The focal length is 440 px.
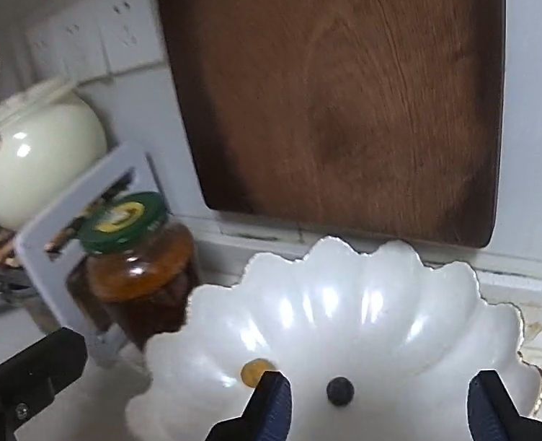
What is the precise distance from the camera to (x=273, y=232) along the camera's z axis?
1.502 ft

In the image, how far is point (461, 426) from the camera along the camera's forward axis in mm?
267

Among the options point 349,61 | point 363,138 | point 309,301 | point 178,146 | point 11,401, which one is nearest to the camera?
point 11,401

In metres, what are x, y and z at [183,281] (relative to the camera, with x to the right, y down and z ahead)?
(-0.075, 0.049, 0.369)

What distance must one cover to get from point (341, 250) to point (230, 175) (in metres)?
0.119

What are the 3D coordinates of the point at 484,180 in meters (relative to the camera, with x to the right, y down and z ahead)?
(0.140, -0.028, 0.270)

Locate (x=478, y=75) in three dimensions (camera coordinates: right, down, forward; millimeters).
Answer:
(120, -91, 238)

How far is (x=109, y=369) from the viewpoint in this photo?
1.396ft

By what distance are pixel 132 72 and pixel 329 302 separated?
30.6cm

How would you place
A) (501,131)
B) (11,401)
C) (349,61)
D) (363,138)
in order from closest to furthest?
(11,401) → (501,131) → (349,61) → (363,138)

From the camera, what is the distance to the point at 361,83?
28.6 centimetres

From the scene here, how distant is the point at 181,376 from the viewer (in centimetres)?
33.7

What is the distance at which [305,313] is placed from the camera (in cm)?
38.4

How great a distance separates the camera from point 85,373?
429 millimetres

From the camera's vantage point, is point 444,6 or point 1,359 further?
point 1,359

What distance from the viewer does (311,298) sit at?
1.270 feet

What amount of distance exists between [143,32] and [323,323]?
32.1cm

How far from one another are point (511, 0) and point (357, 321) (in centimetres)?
28.3

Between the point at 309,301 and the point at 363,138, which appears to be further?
the point at 309,301

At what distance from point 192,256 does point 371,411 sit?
0.194 metres

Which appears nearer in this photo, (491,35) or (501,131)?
(491,35)

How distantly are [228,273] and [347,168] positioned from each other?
228 millimetres

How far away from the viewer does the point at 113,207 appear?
1.264 feet
